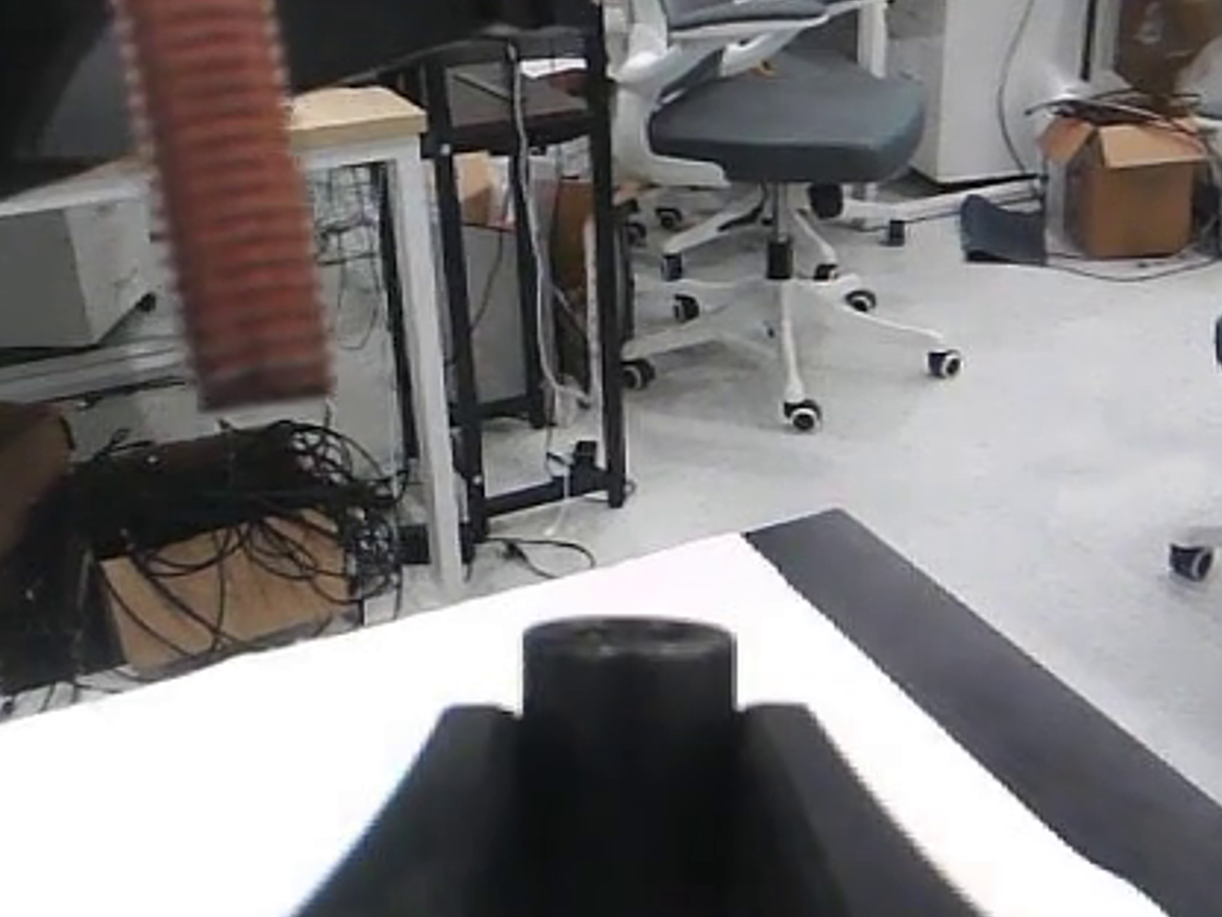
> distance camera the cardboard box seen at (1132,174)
About 324.9 cm.
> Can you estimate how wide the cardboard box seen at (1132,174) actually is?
Roughly 32.7 cm.
